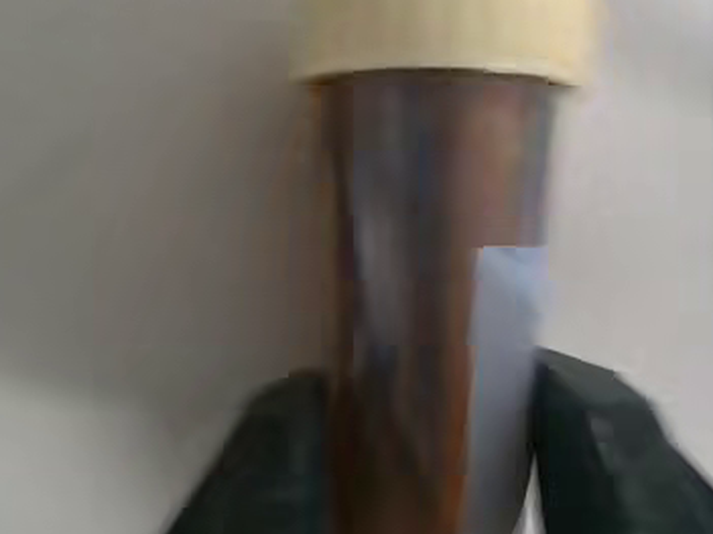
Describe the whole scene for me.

A blurry close-up shows a shiny brown tube or vial with a cream cap and a pale label on its side. Dark gripper fingers sit on either side of its lower part. The background is a plain light grey surface.

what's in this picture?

A brown, cream-capped tube or vial between two dark gripper fingers against a plain grey background.

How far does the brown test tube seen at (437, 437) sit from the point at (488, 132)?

3.2 cm.

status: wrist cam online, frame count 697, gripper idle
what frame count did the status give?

697 frames

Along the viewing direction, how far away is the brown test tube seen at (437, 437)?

8.4 cm.

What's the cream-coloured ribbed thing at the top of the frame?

It looks like the cap of the tube.

